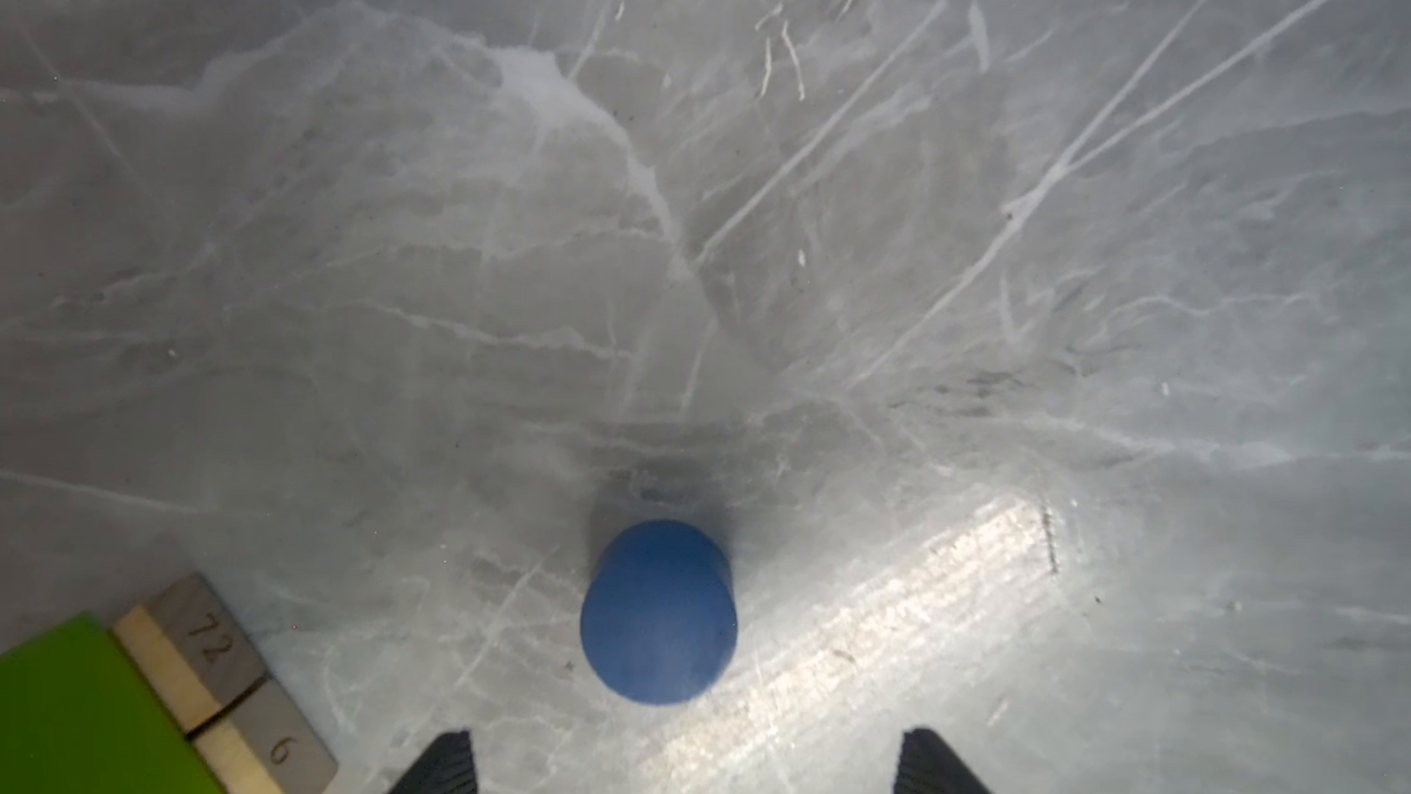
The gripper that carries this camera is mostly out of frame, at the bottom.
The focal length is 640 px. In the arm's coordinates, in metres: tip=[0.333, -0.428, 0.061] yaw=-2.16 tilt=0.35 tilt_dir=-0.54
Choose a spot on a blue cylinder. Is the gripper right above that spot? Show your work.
Blue cylinder: at (655, 612)
Spot straight below the gripper: (684, 670)
Gap right in the picture ≈ -0.005 m
Gap up in the picture ≈ 0.011 m
Picture right, in the arm's axes = (cos(yaw), sin(yaw)) = (cos(-2.16), sin(-2.16)) = (-0.556, -0.831)
Picture up, in the arm's axes = (-sin(yaw), cos(yaw)) = (0.831, -0.556)
Move = gap right × picture right + gap up × picture up = -0.005 × (-0.556, -0.831) + 0.011 × (0.831, -0.556) = (0.012, -0.002) m
Goal = tip + move = (0.333, -0.428) + (0.012, -0.002) = (0.345, -0.430) m
Distance to move = √(0.012² + (-0.002)²) = 0.012 m
Lined up (within 0.02 m)? 0.012 < 0.02, so yes
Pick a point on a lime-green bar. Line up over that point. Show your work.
Lime-green bar: at (83, 793)
Spot straight below the gripper: (684, 670)
Gap right in the picture ≈ -0.099 m
Gap up in the picture ≈ -0.012 m
Picture right, in the arm's axes = (cos(yaw), sin(yaw)) = (cos(-2.16), sin(-2.16)) = (-0.556, -0.831)
Picture up, in the arm's axes = (-sin(yaw), cos(yaw)) = (0.831, -0.556)
Move = gap right × picture right + gap up × picture up = -0.099 × (-0.556, -0.831) + (-0.012) × (0.831, -0.556) = (0.045, 0.089) m
Goal = tip + move = (0.333, -0.428) + (0.045, 0.089) = (0.378, -0.339) m
Distance to move = √(0.045² + 0.089²) = 0.100 m
Lined up already (within 0.02 m)? 0.100 ≥ 0.02, so no
